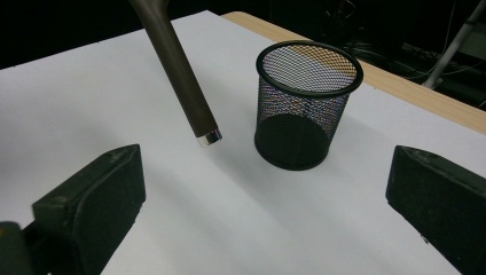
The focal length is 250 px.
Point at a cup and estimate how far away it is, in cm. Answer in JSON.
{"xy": [310, 71], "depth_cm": 25.3}
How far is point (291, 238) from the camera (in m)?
0.21
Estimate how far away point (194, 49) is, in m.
0.43
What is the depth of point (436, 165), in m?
0.07
